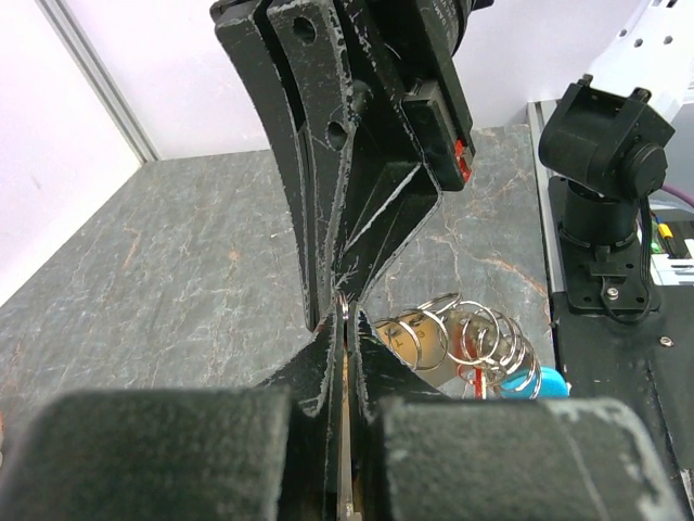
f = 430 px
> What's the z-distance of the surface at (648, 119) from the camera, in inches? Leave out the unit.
12.1
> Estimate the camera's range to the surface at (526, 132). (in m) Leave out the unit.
0.593
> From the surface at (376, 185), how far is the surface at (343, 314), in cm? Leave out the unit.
6.0
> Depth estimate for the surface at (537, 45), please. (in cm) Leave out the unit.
58.9
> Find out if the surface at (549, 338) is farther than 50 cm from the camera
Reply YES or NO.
NO
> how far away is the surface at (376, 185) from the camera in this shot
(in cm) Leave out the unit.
17.3
